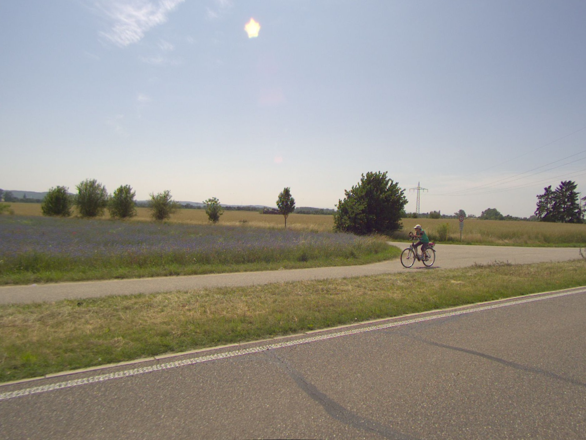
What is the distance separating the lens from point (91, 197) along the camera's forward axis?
54.0 metres

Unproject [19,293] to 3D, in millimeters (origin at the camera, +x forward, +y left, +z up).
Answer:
(7118, 5484, -1410)

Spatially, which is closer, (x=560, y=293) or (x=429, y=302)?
(x=429, y=302)

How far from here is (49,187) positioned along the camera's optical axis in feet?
184

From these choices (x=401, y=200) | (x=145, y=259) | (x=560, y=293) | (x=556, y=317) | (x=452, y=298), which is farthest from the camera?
(x=401, y=200)

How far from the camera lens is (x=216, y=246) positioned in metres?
12.8

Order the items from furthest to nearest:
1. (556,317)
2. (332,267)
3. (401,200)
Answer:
1. (401,200)
2. (332,267)
3. (556,317)

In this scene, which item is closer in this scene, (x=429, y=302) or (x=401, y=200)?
(x=429, y=302)

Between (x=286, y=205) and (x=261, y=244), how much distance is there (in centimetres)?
2814

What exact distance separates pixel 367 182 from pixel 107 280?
102 ft

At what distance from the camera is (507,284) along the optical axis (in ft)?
28.6

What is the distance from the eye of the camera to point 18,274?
8.72 m

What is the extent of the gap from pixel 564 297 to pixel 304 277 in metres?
5.64

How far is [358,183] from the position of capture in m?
38.4

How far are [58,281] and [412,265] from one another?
1104 centimetres

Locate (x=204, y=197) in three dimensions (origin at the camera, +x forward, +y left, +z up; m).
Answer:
(46.69, 11.47, 2.86)

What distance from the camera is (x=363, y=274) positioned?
10014mm

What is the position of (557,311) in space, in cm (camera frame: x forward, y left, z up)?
(638, -461, -153)

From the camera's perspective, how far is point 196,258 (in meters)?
12.0

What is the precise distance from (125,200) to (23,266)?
45060 millimetres

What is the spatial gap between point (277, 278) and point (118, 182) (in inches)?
1926

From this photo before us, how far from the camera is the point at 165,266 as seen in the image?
1052 centimetres

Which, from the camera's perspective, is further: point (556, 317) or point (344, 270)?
point (344, 270)
